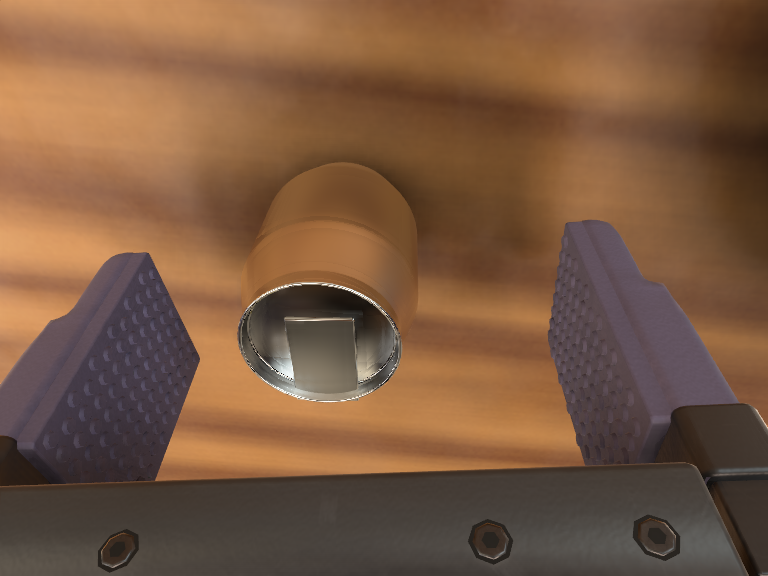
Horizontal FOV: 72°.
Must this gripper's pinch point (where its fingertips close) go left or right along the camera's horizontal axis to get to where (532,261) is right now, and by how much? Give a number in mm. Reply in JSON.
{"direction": "right", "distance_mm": 50}

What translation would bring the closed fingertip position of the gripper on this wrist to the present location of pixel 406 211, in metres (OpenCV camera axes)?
(0.011, -0.021, -0.002)

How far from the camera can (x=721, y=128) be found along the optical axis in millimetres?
131

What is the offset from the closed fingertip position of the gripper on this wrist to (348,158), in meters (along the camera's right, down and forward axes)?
(-0.004, -0.037, 0.008)

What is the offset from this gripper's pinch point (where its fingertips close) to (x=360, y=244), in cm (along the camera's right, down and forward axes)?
(0.1, -1.1, -2.6)

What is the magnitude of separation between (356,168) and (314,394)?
2.15 inches

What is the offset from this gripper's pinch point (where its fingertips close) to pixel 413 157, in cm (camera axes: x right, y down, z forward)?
(1.4, -3.7, 0.7)

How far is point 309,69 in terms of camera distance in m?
0.126

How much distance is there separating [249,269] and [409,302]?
0.112ft

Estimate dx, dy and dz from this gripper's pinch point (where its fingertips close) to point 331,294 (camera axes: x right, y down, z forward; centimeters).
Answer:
(-0.4, -0.1, -3.0)

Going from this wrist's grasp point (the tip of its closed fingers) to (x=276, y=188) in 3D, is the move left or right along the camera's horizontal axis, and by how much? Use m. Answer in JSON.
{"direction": "left", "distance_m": 0.024}

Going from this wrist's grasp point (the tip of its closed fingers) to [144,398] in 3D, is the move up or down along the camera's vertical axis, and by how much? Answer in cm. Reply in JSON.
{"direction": "down", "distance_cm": 2.2}

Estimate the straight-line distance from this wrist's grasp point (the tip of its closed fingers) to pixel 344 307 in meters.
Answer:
0.028

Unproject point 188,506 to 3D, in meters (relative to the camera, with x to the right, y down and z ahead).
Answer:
(-0.024, 0.027, 0.065)

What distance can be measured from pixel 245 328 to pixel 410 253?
1.54 inches

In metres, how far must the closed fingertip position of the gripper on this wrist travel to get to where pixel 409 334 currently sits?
0.049

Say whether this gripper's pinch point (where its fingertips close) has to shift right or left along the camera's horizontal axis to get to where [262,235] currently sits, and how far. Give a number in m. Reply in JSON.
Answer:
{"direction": "left", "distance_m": 0.020}

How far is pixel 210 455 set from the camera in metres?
0.222

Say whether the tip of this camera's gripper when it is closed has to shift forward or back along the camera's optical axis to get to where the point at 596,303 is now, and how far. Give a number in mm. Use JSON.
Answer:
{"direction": "back", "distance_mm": 34}

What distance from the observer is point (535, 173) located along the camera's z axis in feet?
0.459
